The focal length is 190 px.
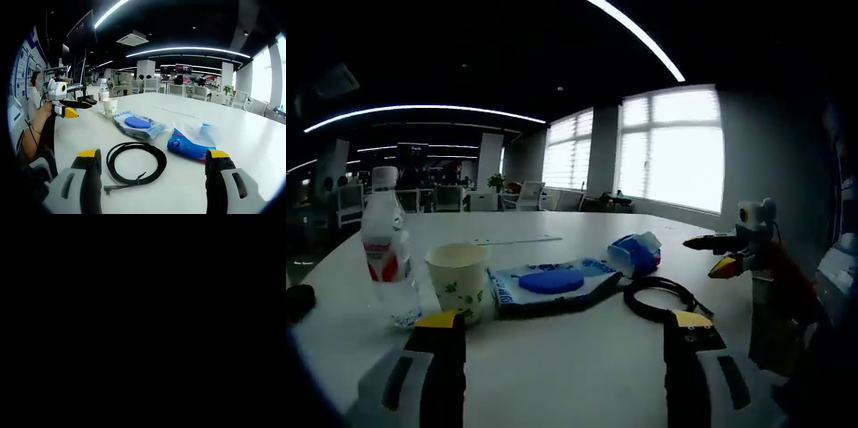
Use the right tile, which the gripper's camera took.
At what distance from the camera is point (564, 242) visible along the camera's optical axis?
1.896 ft

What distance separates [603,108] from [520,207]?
7.568 feet

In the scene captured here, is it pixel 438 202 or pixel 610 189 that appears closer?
pixel 438 202

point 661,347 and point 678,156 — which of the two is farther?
point 678,156

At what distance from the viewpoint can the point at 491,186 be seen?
323.3 cm

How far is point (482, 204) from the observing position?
270.3 centimetres

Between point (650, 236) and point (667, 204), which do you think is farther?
point (667, 204)

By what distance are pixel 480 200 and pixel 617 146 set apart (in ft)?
7.588

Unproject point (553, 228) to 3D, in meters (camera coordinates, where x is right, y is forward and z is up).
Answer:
(-0.062, 0.749, -0.010)

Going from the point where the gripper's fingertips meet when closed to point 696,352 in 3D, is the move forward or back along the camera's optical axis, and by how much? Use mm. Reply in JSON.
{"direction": "back", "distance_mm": 71}

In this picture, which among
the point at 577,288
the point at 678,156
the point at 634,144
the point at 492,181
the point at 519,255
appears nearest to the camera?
the point at 577,288

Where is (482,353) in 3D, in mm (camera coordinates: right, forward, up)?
(-88, 144, -129)

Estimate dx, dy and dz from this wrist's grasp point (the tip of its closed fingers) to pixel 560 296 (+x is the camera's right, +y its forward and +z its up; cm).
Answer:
(-0.9, 11.7, -4.5)

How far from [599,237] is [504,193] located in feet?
8.785

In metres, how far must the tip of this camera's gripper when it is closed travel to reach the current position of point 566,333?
0.108

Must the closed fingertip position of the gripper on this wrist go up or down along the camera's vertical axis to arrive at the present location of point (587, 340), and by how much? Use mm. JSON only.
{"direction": "down", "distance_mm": 82}

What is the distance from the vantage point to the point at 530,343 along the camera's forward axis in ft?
0.572

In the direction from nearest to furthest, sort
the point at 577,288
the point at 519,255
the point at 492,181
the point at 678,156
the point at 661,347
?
the point at 661,347, the point at 577,288, the point at 519,255, the point at 678,156, the point at 492,181

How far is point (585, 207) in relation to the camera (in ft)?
9.326

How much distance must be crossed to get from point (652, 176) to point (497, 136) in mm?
4430

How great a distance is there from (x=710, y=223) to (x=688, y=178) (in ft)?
2.012

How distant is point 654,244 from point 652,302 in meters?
0.175

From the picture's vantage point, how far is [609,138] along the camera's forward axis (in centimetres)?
285.2

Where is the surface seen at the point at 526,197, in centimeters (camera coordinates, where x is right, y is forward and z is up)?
(-62.6, 266.7, 41.6)

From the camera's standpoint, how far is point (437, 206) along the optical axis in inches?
83.28

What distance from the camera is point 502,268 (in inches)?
13.83

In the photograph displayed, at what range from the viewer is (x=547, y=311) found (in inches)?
9.42
